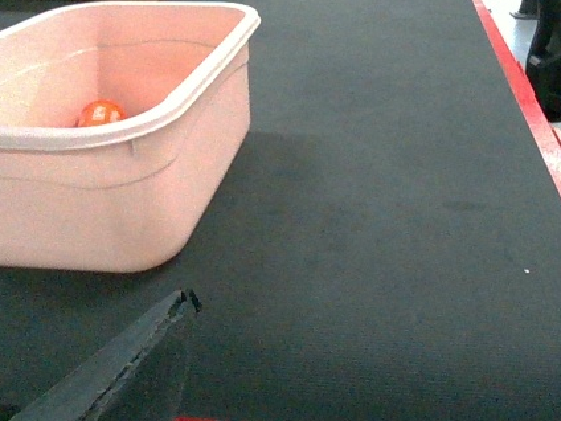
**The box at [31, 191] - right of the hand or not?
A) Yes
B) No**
B

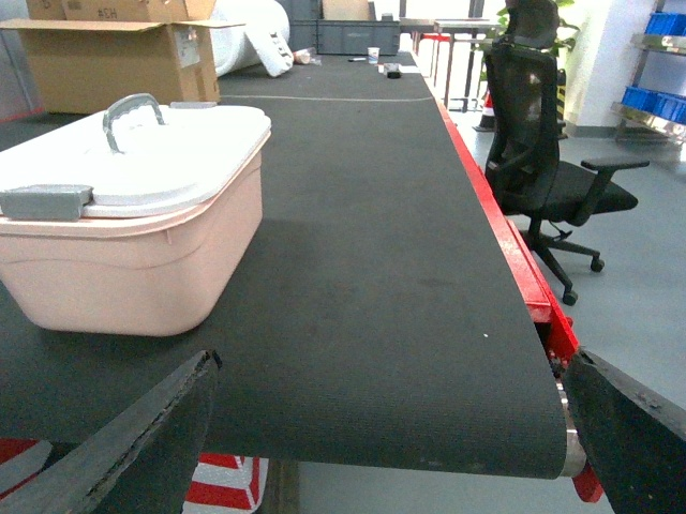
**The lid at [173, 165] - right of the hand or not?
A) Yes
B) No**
B

